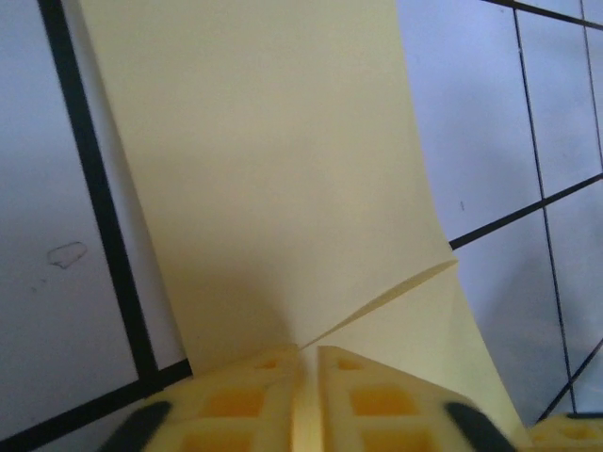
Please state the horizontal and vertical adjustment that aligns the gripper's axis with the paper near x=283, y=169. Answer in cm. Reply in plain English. In the tool frame, pointing the fingers straight at the paper near x=283, y=169 calls for a shift of 0.6 cm left and 4.2 cm up.
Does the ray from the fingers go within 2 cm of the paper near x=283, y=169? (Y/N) N
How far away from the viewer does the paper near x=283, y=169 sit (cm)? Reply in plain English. Measured from the camera, the paper near x=283, y=169 is 9.8 cm away.
